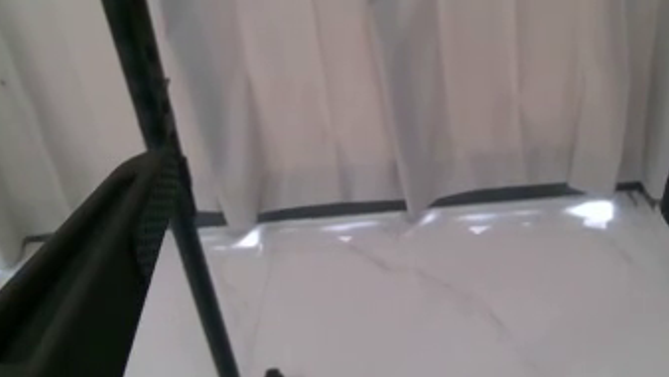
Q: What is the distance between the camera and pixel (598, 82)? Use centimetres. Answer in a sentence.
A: The distance from the camera to pixel (598, 82) is 130 centimetres.
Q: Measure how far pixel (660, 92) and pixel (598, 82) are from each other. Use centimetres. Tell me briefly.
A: Straight-line distance, pixel (660, 92) to pixel (598, 82): 12 centimetres.
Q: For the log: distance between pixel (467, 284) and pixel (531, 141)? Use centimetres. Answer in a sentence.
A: The real-world distance between pixel (467, 284) and pixel (531, 141) is approximately 39 centimetres.
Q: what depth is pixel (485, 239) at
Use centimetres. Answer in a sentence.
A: Pixel (485, 239) appears at a camera distance of 133 centimetres.
